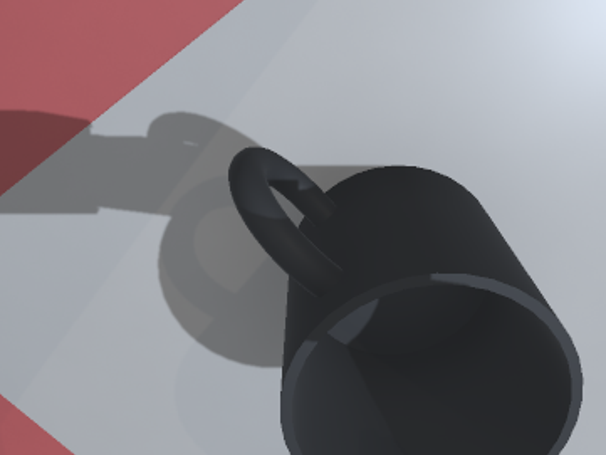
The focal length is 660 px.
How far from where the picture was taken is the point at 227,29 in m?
0.22

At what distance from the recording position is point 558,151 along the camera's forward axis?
0.756 feet

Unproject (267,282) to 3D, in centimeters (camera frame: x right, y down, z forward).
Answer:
(-1.3, 2.1, 25.1)

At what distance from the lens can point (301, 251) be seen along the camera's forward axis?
16.3 centimetres

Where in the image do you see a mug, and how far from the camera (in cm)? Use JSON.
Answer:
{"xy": [413, 360], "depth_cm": 25.3}

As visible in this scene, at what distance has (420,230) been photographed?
0.18m

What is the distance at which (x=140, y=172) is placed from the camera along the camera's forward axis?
23.6cm

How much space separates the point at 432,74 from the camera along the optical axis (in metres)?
0.22

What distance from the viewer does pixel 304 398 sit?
19.7 centimetres

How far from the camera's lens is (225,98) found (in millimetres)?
226
